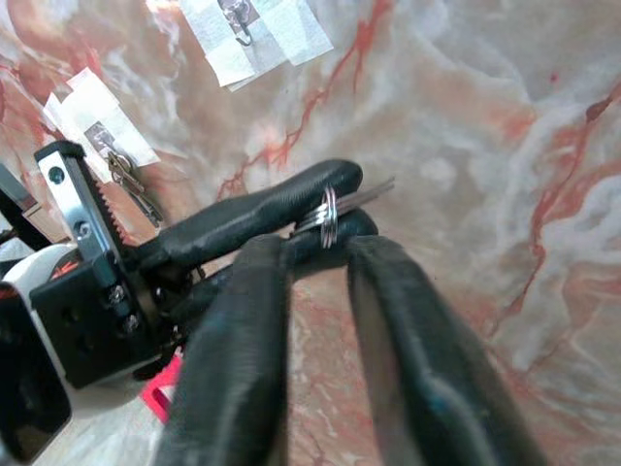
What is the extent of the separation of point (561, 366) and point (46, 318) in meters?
0.383

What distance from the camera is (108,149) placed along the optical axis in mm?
419

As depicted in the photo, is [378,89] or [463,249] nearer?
[378,89]

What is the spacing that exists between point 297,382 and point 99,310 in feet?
1.491

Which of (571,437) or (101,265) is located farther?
(571,437)

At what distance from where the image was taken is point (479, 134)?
0.259 metres

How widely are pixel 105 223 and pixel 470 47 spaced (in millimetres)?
223

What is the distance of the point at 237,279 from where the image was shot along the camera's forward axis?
0.250 feet

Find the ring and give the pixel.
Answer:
(329, 215)

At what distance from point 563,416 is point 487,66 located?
1.099 feet

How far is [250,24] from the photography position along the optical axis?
0.281 meters

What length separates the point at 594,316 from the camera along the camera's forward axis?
29.9 cm

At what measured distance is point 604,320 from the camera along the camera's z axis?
0.975 ft

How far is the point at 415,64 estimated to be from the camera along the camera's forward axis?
25.2cm

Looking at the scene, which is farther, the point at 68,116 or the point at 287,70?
the point at 68,116

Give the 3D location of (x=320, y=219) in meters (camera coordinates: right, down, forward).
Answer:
(0.003, -0.002, 0.121)

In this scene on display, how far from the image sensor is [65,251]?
6.03 inches

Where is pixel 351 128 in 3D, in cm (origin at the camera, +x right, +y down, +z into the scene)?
(3.1, -7.3, 29.3)
